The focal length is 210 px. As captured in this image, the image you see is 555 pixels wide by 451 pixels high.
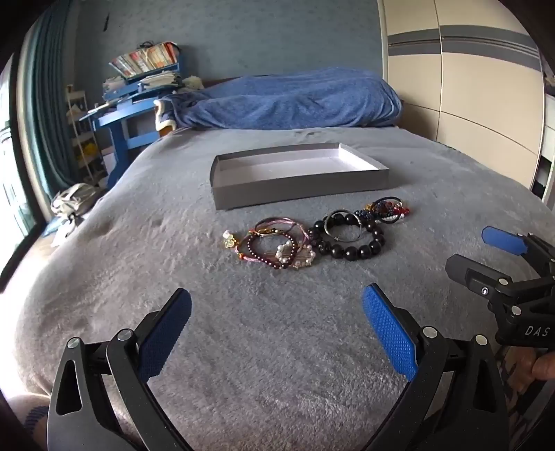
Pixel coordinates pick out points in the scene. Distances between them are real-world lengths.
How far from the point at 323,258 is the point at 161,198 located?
0.988 ft

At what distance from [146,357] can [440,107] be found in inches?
74.33

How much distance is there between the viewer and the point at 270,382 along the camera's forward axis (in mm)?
109

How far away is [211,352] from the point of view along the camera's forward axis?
0.129 m

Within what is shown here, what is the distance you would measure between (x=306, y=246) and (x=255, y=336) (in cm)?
10.9

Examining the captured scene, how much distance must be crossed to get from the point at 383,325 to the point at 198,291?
152mm

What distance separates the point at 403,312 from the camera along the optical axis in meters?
0.077

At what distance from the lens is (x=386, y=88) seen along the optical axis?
3.060 ft

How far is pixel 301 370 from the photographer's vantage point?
0.377 ft

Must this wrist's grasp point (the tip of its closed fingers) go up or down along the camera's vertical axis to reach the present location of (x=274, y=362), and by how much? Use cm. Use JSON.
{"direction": "down", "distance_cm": 5.3}

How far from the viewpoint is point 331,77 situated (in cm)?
105.7

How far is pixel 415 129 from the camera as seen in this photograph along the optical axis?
142.7 cm

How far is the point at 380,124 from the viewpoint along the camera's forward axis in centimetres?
99.5

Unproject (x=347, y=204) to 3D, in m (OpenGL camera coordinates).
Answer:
(0.101, 0.036, -0.296)

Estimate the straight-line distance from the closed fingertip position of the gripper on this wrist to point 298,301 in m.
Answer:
0.045

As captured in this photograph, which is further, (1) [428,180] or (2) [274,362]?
(1) [428,180]

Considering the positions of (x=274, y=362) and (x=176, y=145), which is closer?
(x=274, y=362)

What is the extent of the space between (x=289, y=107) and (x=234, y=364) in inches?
44.22

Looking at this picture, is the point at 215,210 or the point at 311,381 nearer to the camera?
the point at 311,381

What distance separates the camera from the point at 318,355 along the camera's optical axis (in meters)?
0.123

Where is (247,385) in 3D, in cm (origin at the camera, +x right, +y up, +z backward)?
(-1.9, -9.9, -10.8)

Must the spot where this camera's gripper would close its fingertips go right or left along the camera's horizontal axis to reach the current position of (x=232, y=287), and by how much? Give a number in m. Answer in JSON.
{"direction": "left", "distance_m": 0.039}

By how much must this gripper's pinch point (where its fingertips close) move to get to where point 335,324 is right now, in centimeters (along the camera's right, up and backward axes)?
(4.3, -3.5, -1.2)

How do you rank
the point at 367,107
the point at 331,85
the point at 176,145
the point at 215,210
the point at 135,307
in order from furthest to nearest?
1. the point at 331,85
2. the point at 367,107
3. the point at 176,145
4. the point at 215,210
5. the point at 135,307

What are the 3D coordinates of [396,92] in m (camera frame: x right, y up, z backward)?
(1.141, 1.311, -1.496)

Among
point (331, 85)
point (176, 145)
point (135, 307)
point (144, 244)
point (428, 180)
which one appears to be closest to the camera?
point (135, 307)

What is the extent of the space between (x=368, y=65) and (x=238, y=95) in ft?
4.913
